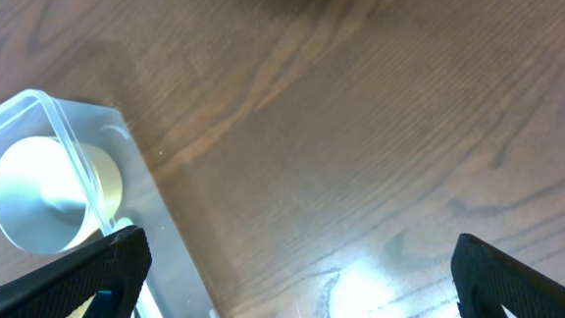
> Which way, and how far, should the hand shift sideways to be centered on the container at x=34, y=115?
a: 25.3 centimetres right b: 25.3 centimetres left
b
> Along the gripper's pointing direction, would the container lie beyond a 30 centimetres advance?
a: No b: Yes
a
